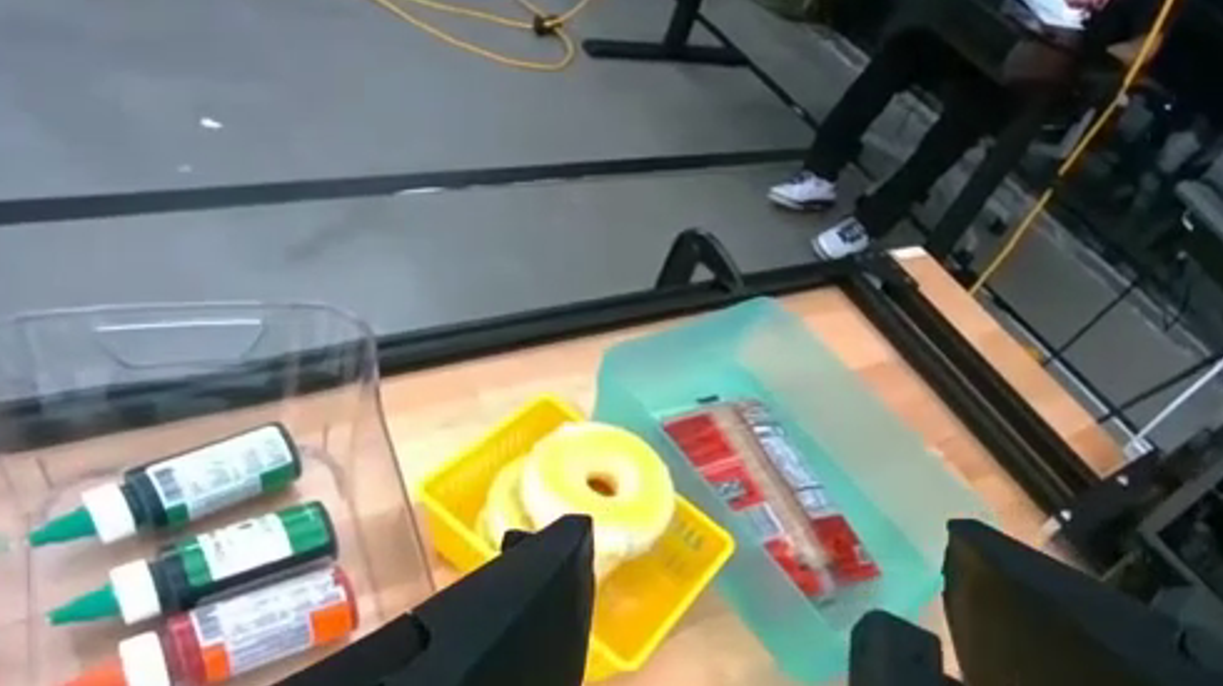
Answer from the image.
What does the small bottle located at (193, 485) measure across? around 1.4 inches
